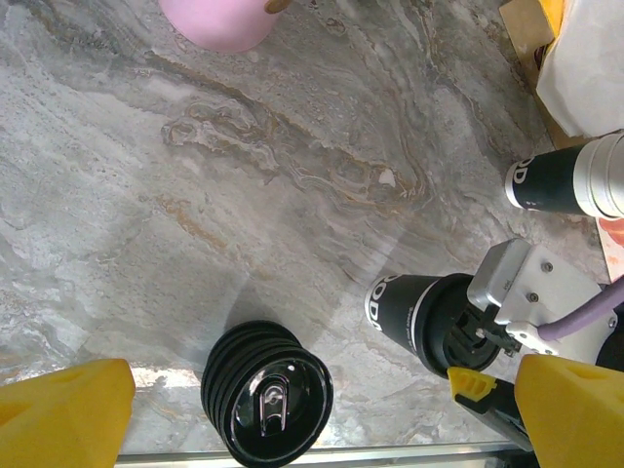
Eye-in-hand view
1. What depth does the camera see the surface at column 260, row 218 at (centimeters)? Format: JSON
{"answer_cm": 35.8}
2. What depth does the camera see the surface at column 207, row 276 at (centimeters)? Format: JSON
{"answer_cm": 34.1}
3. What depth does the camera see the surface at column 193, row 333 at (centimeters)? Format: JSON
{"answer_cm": 33.9}
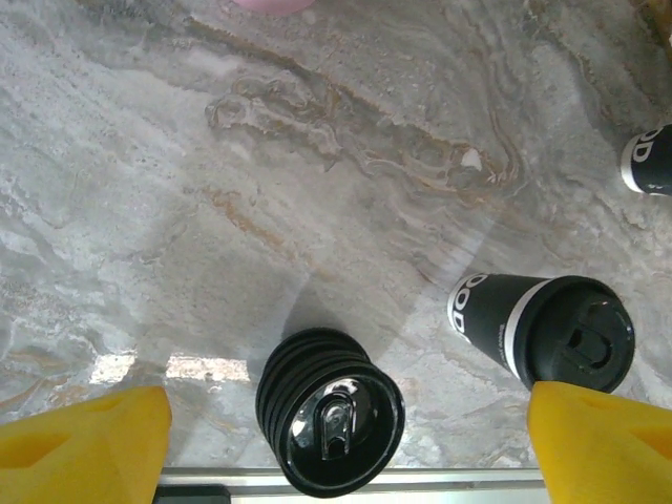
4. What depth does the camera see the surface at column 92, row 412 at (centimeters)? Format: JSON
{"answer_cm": 7.7}
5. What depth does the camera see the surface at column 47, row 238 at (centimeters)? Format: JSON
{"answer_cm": 28.0}
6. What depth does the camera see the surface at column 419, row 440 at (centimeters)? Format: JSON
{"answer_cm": 38.5}
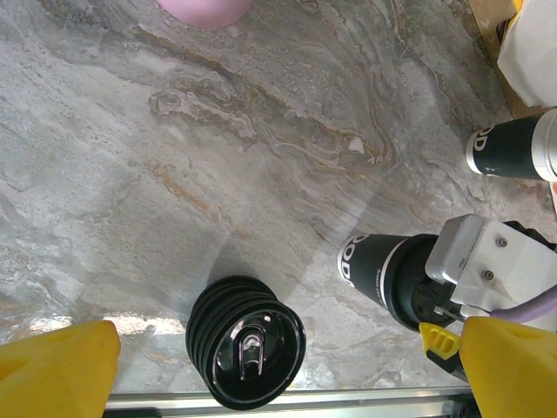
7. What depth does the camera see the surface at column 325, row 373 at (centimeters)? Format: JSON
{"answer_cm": 40.6}
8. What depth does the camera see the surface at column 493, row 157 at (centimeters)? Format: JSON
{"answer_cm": 42.3}
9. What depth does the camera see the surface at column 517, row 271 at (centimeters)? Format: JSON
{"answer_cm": 18.1}
